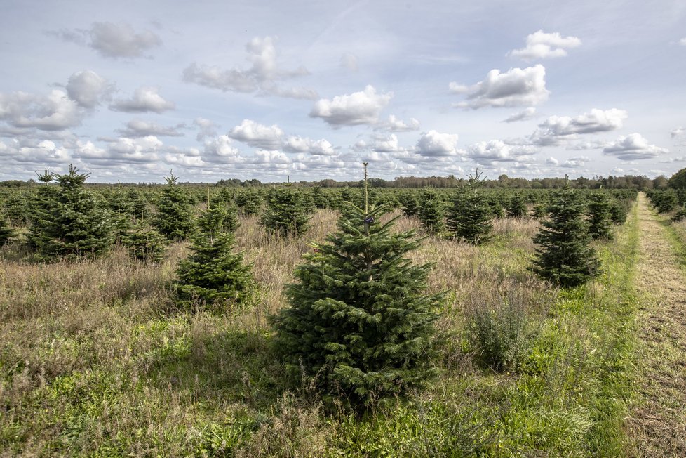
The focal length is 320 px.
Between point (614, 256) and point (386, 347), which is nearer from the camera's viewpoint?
point (386, 347)

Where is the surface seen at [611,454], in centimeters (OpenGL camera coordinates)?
(294, -246, -354)

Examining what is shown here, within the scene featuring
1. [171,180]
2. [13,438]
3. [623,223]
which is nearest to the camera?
[13,438]

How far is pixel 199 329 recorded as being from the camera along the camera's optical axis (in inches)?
222

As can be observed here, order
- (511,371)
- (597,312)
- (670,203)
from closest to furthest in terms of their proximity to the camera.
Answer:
1. (511,371)
2. (597,312)
3. (670,203)

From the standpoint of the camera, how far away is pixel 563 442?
3.65m

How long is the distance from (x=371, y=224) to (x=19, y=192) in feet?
126

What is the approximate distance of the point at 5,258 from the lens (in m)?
11.3

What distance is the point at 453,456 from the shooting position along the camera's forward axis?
3.40 m

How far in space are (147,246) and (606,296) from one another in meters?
12.7

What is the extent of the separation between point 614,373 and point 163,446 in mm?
6263

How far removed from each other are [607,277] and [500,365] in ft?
23.8

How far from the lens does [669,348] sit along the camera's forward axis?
5727 millimetres

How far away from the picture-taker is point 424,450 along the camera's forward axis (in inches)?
134

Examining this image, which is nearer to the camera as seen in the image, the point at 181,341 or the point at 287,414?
the point at 287,414

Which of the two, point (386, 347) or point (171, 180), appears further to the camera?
point (171, 180)

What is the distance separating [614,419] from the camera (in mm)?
4016

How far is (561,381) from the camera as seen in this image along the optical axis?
459 cm

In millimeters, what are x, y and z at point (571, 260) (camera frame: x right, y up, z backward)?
(6232, -852, -8836)

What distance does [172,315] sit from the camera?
635cm

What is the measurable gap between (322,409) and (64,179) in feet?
36.0

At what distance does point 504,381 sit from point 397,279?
2.43 m

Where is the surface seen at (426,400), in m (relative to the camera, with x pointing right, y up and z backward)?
(1.06, -2.16, -4.10)
